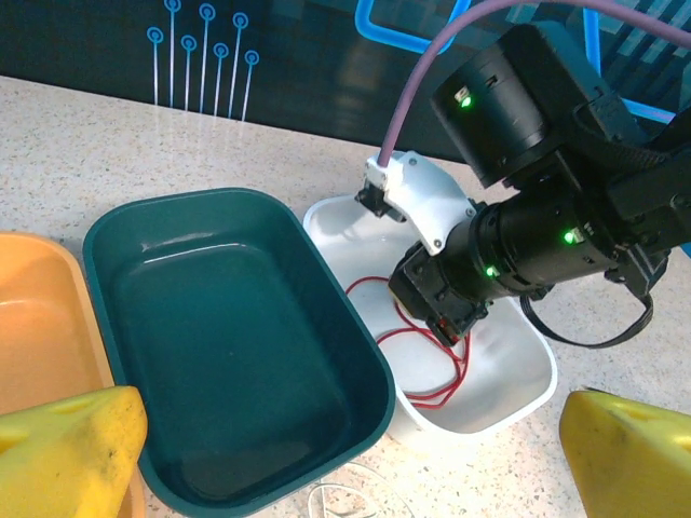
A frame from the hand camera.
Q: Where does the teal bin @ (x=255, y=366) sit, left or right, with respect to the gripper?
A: Left
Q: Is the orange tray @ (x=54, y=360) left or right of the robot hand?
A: Left
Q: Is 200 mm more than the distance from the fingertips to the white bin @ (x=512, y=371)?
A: No
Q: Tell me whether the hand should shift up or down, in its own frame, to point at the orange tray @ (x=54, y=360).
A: Down
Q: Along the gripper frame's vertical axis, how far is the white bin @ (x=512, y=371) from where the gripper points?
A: Down by 195 mm
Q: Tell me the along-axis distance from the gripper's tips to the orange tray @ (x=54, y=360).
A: 158 mm
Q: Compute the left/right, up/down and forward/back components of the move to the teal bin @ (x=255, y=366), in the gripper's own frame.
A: Left by 77 mm, down by 156 mm, forward by 190 mm
